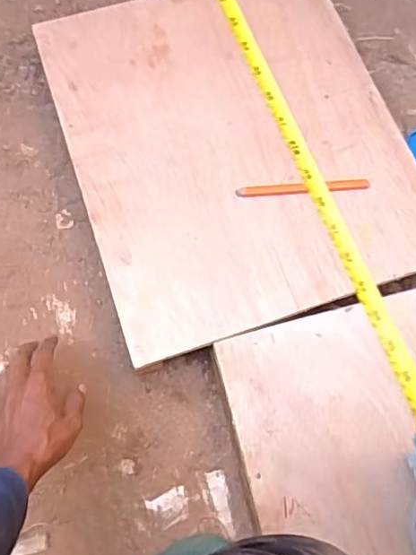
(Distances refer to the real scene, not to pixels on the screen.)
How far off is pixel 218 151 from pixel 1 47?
0.37 m

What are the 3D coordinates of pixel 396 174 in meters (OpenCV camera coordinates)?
(0.234, -0.128, 0.678)

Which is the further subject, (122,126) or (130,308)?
(122,126)

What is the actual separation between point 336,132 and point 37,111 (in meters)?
0.41

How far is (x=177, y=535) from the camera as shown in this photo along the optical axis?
24.22 inches

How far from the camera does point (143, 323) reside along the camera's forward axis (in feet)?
2.02

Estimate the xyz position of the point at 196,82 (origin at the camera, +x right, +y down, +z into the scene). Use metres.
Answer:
(-0.015, -0.254, 0.714)

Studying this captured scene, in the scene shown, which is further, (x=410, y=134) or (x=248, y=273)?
(x=410, y=134)

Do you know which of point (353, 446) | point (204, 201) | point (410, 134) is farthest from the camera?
point (410, 134)

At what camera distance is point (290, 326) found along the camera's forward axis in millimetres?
625

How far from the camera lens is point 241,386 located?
0.60m

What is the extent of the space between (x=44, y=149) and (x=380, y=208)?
17.53 inches

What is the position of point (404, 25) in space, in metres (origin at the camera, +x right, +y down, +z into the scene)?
(0.301, -0.385, 0.825)

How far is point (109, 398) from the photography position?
652 mm

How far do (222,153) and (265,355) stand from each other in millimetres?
252

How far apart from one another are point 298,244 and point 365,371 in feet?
0.53

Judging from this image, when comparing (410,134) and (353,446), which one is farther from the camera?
(410,134)

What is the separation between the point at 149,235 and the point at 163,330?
11.4 centimetres

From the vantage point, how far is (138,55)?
0.73 metres

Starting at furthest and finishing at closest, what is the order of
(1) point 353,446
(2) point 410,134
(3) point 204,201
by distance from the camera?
(2) point 410,134 → (3) point 204,201 → (1) point 353,446

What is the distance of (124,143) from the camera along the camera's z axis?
0.69m

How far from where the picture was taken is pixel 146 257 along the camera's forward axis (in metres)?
0.64

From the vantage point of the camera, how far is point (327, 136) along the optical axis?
0.70 meters
